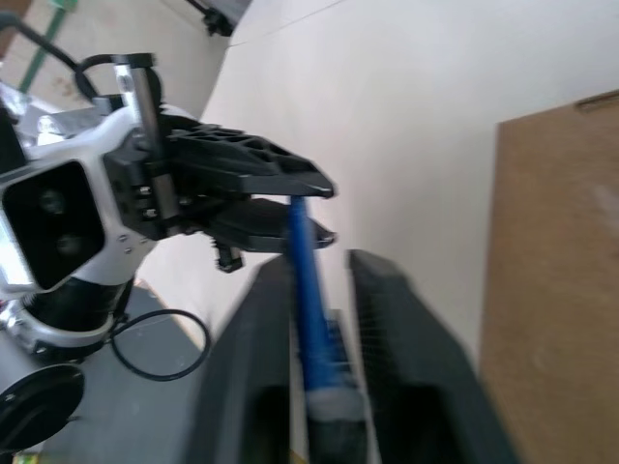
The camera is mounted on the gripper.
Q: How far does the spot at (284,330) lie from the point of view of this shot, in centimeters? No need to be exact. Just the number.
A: 7
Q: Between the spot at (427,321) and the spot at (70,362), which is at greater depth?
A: spot at (70,362)
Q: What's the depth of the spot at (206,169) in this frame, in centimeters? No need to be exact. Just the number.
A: 15
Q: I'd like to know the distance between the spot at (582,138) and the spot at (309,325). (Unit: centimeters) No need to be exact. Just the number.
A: 12
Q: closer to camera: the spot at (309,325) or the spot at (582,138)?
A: spot at (309,325)
